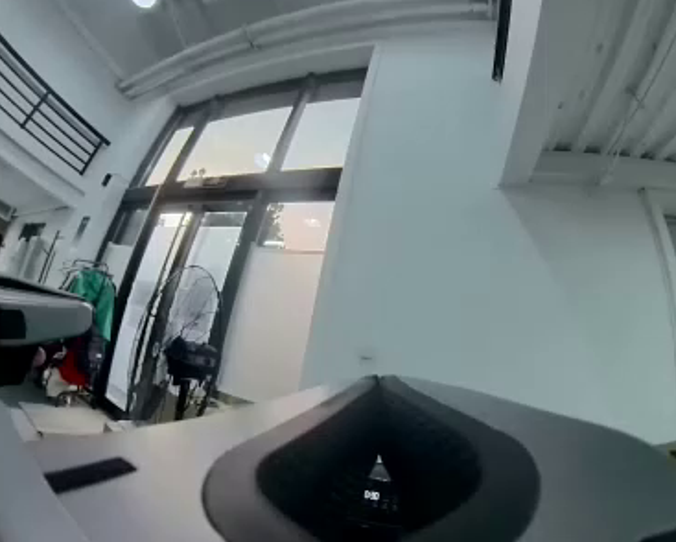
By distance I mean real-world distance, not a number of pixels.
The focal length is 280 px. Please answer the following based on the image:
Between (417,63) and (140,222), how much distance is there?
14.511ft

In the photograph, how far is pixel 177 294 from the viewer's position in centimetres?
291.9

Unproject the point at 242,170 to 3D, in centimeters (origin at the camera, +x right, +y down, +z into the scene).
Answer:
(-123.4, -123.9, 329.3)

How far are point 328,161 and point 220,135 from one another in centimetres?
216.8

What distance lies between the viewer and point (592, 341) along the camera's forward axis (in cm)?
124.2

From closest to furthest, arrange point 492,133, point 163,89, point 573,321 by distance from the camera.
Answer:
point 573,321, point 492,133, point 163,89

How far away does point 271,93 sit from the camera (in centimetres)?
386.2

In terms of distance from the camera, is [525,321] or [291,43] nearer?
[525,321]

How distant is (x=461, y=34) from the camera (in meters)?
2.498

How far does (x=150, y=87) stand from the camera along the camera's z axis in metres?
4.593

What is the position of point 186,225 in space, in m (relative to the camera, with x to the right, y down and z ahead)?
(-1.881, -0.521, 3.233)

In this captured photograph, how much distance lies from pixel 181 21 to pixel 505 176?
619.5 centimetres

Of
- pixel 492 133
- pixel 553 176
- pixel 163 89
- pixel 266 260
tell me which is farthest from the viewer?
pixel 163 89

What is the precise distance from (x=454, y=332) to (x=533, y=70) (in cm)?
149.9

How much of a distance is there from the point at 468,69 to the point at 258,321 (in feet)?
10.897

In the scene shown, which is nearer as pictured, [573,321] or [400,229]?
[573,321]

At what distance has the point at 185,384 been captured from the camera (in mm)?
1204

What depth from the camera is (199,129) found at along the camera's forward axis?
4087mm

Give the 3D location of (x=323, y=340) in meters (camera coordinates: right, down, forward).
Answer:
(-0.102, 0.462, 1.844)

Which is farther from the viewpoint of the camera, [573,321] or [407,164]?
[407,164]

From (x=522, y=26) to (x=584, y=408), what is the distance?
2.114 m

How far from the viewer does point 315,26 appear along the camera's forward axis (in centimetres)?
305.7

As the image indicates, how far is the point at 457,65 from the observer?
231.9 centimetres
